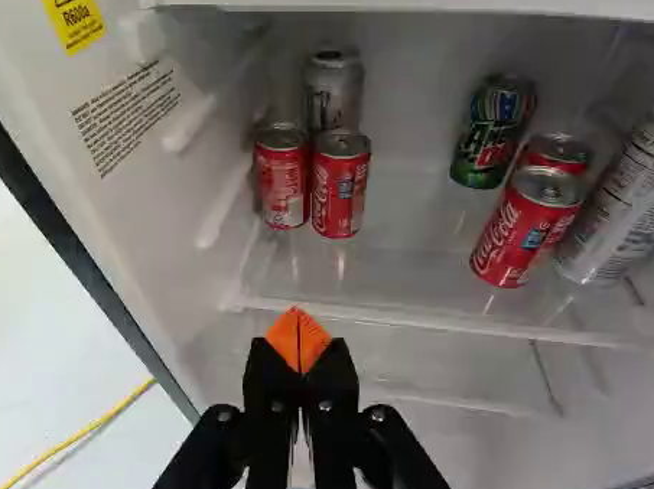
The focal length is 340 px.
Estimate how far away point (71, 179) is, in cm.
14.6
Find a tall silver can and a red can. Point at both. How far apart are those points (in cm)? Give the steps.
Tall silver can: pixel (647, 192), depth ≈ 25.7 cm
Red can: pixel (524, 225), depth ≈ 27.8 cm
Difference in the image plane ≈ 8.6 cm
Depth difference = 27.8 - 25.7 = 2.1 cm
Total distance = √(difference in the image plane² + depth difference²) = √(8.6² + 2.1²) = 8.9 cm
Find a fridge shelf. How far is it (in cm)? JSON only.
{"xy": [429, 290], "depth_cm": 53.0}
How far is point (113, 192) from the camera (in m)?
0.170
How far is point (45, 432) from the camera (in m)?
0.603
